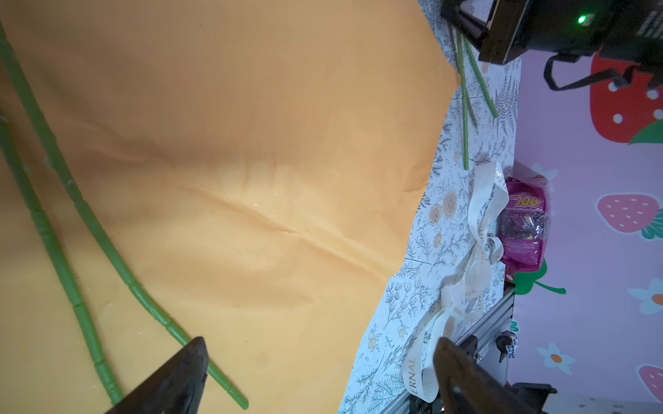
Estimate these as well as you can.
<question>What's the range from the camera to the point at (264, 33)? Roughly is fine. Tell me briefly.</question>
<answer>I'd say 169 mm.</answer>
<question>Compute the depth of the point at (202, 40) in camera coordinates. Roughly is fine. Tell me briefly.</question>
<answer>Depth: 148 mm.</answer>
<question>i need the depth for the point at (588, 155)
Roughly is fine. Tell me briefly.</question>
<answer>Somewhere near 416 mm.</answer>
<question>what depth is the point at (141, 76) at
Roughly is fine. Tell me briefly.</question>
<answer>Somewhere near 134 mm.</answer>
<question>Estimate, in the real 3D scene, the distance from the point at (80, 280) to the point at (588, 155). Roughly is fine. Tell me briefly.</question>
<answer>Looks like 692 mm.</answer>
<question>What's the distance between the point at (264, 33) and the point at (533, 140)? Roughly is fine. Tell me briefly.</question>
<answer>approx 559 mm</answer>
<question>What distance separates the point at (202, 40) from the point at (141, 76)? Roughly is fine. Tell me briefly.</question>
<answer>Just about 43 mm.</answer>
